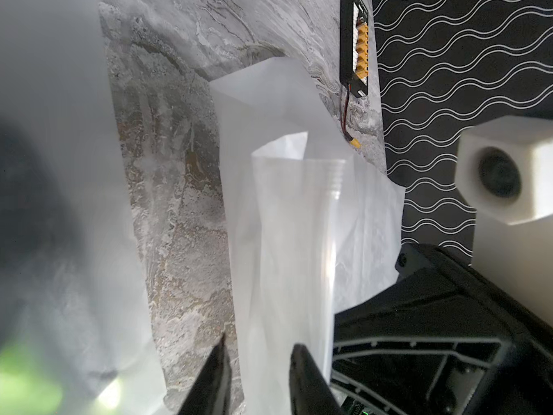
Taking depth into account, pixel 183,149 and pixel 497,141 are 7.3 inches apart.
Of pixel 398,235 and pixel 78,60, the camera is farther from pixel 398,235.
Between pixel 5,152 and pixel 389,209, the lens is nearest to pixel 5,152.
